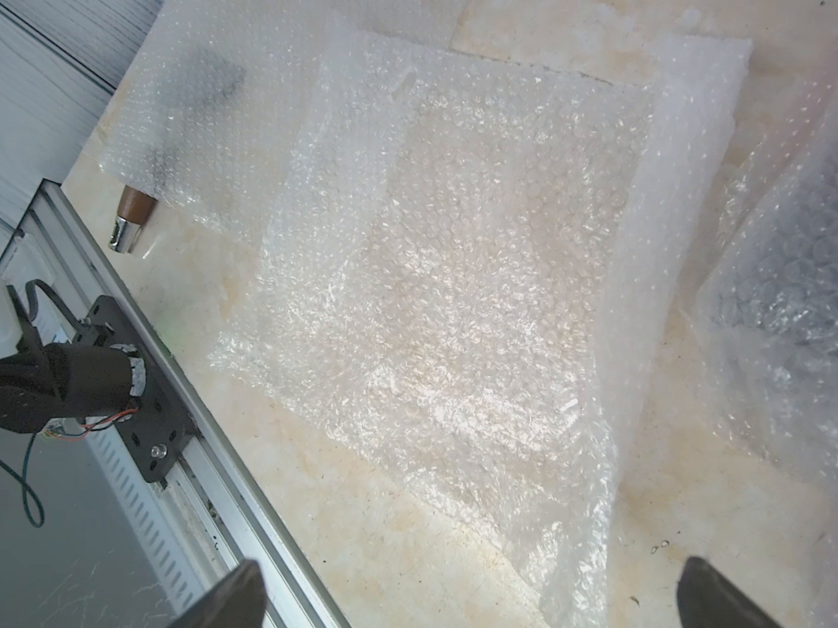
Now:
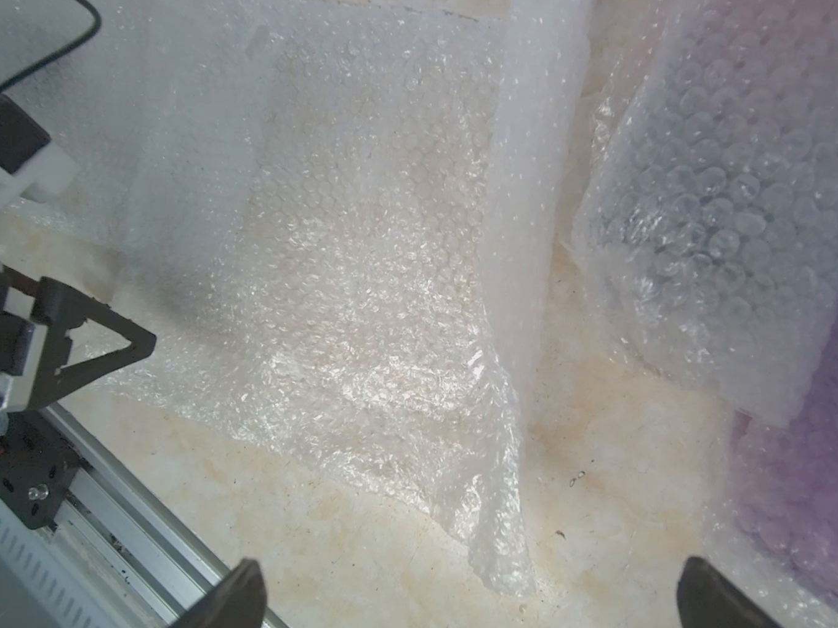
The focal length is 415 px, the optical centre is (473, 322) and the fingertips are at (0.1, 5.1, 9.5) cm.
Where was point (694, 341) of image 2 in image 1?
[834, 443]
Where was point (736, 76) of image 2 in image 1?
out of view
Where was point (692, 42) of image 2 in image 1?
out of view
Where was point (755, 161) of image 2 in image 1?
out of view
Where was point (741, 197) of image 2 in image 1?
out of view
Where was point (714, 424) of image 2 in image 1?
[823, 523]
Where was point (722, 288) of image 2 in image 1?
out of view
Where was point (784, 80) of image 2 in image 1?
out of view
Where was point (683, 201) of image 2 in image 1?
[834, 300]
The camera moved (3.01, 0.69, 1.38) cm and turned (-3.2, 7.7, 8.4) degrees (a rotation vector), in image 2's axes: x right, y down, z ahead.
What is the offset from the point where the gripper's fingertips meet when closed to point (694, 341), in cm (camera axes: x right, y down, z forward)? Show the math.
Match in image 1: (834, 443)
Lens distortion: small
Without the rotation = (834, 443) rotated by (3.2, -7.7, -8.4) degrees = (753, 364)
Parallax in x = 753 - 694 = 59 px
Pixels from centre = 753 - 473 = 280 px
Depth = (focal length * move right - pixels from centre * move ahead) / parallax = (415 * 3.01 - 280 * 1.38) / 59 = (1249.15 - 386.4) / 59 = 862.75 / 59 = 14.6 cm
Right of the camera = (x - centre x) * depth / focal length = (694 - 473) * 14.6 / 415 = 7.8 cm
Down from the camera = (y - centre y) * depth / focal length = (341 - 322) * 14.6 / 415 = 0.7 cm
From the fingertips = (right, down, depth) - fingertips = (7.8, 0.7, 14.6) - (0.1, 5.1, 9.5) = (7.7, -4.4, 5.1) cm
Would the fingertips close on that exact spot? no
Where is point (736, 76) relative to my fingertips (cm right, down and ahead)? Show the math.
Match in image 1: out of view, so can't triangulate
Depth by eye ≈ 14.7 cm
Right of the camera ≈ 9.3 cm
Down from the camera ≈ -8.2 cm
From the fingertips = (right, down, depth) - fingertips = (9.3, -8.2, 14.7) - (0.1, 5.1, 9.5) = (9.2, -13.3, 5.2) cm
Would the fingertips close on that exact spot? no
